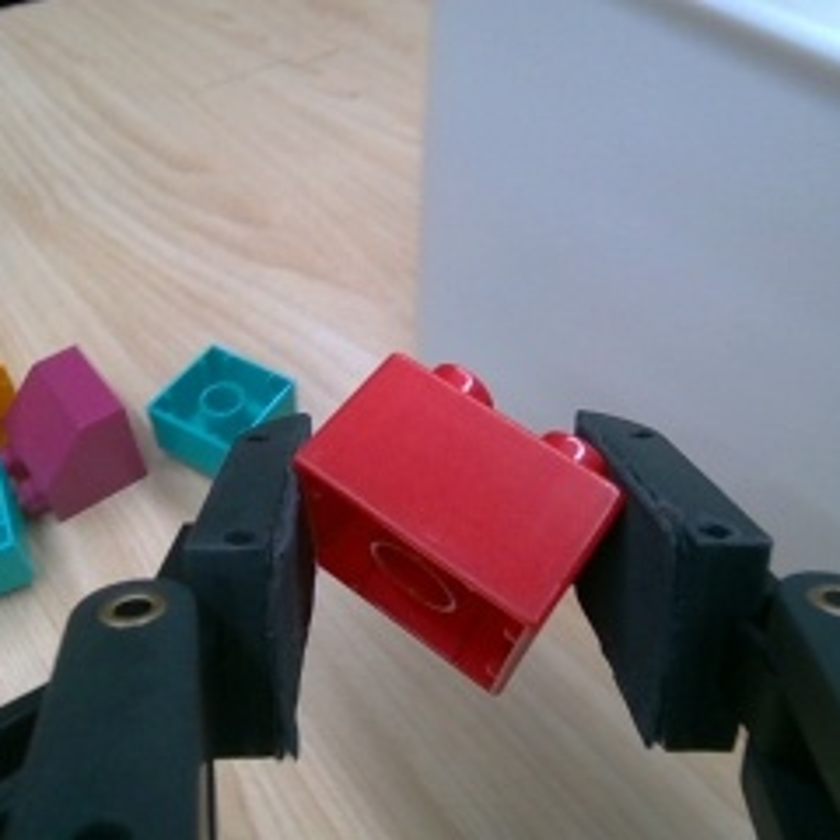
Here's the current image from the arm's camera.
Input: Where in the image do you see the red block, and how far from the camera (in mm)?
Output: (x=453, y=519), 84 mm
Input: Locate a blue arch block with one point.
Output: I can't see the blue arch block here.
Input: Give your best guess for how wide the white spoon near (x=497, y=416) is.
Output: No white spoon in view, so I can't say.
